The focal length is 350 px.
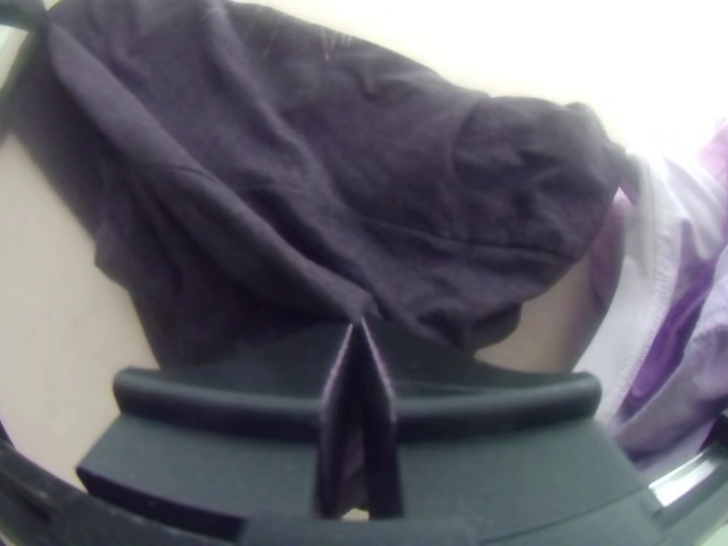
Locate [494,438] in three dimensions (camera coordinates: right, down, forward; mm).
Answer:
(17, 22, 40)

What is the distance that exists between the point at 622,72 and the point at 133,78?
376mm

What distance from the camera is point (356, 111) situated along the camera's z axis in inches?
6.40

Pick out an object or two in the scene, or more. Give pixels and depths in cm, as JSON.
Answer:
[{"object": "t-shirt", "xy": [359, 182], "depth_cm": 15.2}]

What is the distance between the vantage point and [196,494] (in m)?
0.028

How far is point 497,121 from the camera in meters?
0.141

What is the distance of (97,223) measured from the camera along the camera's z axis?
19.0cm

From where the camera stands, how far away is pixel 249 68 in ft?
0.579

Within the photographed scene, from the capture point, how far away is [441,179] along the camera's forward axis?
141 millimetres

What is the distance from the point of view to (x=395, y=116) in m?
0.154

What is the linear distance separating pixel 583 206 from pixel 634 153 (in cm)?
5.0

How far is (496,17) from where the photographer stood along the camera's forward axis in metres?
0.185

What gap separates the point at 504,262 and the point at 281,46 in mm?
177

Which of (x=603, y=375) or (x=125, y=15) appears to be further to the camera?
(x=125, y=15)

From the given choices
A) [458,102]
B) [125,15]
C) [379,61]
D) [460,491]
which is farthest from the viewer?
[125,15]

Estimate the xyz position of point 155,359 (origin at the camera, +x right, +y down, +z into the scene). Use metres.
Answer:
(-0.126, 0.056, 0.180)

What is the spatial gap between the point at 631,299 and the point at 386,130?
0.453ft

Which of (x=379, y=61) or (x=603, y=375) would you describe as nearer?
(x=603, y=375)
